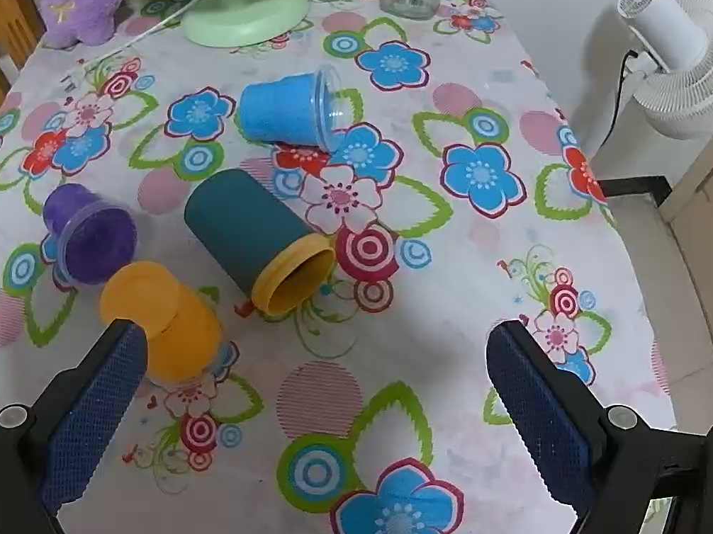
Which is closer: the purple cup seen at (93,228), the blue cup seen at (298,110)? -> the purple cup
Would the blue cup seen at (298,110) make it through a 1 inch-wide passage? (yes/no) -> no
